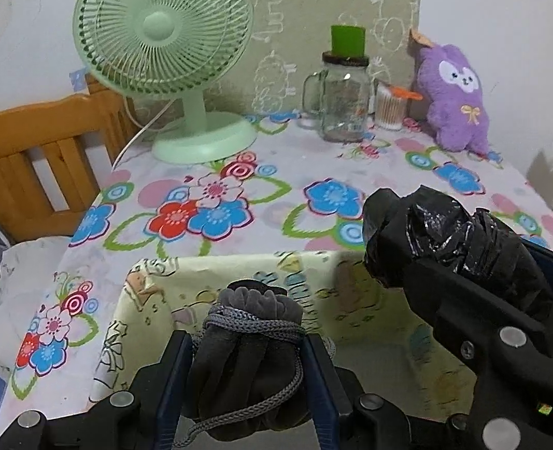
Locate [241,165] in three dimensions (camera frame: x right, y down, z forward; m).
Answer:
(-0.049, -0.085, 0.447)

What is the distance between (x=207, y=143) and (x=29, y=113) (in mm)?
426

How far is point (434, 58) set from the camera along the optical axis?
1.579 ft

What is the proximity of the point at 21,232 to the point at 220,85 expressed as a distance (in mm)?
669

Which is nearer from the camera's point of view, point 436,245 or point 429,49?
point 436,245

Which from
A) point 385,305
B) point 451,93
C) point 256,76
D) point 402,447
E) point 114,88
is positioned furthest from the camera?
point 256,76

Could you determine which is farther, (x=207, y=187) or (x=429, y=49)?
(x=429, y=49)

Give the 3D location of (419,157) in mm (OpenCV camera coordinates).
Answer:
(230, -112, 471)

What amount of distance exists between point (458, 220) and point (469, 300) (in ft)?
0.104

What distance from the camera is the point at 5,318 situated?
1.050 ft

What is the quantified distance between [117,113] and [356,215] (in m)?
0.468

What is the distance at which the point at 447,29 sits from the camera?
0.487 metres

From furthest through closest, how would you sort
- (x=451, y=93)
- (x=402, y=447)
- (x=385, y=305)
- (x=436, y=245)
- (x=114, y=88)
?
1. (x=451, y=93)
2. (x=114, y=88)
3. (x=385, y=305)
4. (x=436, y=245)
5. (x=402, y=447)

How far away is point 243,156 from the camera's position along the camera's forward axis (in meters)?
0.467

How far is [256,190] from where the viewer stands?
396 millimetres

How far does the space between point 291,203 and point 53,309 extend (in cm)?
28.7

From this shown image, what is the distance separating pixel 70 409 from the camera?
0.586ft

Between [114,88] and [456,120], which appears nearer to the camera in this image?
[114,88]

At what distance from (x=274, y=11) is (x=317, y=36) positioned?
91 millimetres

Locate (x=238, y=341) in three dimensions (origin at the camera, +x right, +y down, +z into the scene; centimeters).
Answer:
(-1.3, 4.1, 10.8)

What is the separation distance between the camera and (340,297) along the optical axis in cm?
18.8

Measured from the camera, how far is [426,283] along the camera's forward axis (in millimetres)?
92

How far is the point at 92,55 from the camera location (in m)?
0.305
